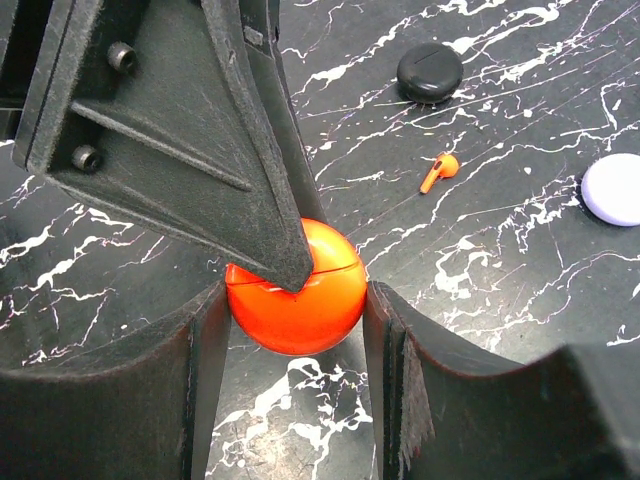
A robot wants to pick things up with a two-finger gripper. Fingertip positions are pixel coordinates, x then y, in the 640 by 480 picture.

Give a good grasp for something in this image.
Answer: [[420, 157], [450, 195]]

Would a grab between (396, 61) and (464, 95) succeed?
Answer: Yes

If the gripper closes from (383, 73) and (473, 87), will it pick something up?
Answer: Yes

